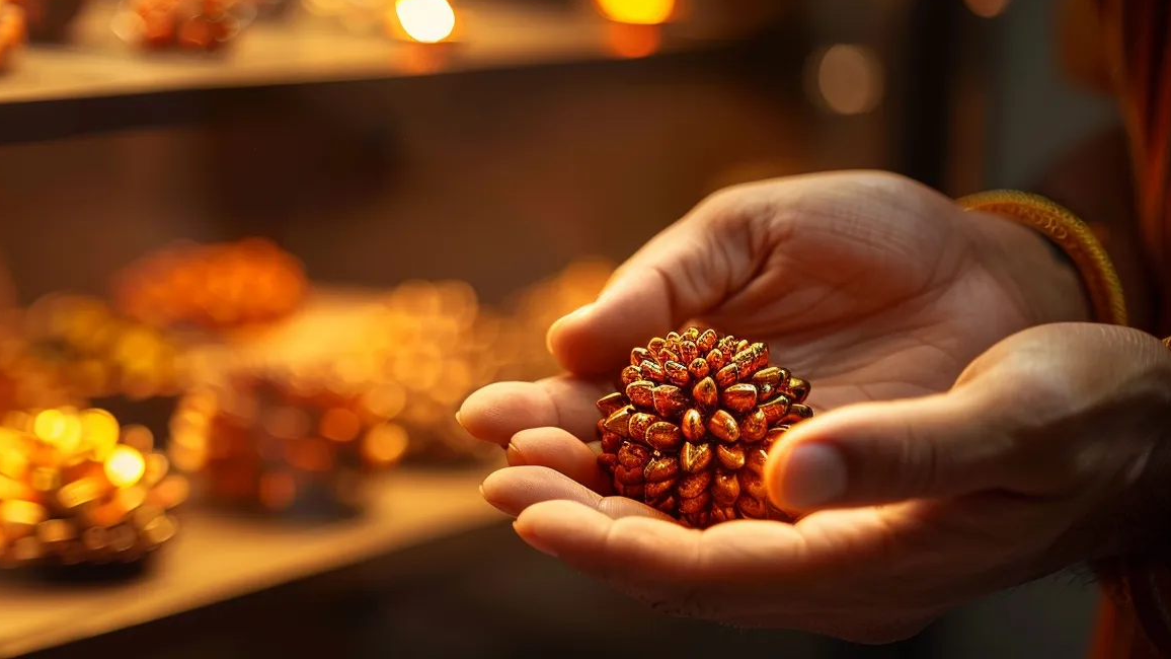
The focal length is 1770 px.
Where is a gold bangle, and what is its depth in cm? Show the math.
Position in the image: (1067, 243)
Endpoints: (987, 191), (1128, 312)
Size in the image = sqrt((1128 - 987)**2 + (312 - 191)**2) = 186 px
True size ~ 4.6 cm
Depth = focal length * true size / size in the image = 1770 * 4.6 / 186 = 43.8 cm
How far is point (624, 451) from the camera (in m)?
0.36
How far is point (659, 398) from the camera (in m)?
0.36
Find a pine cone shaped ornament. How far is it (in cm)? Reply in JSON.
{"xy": [58, 493], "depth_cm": 46.7}
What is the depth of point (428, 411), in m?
0.57
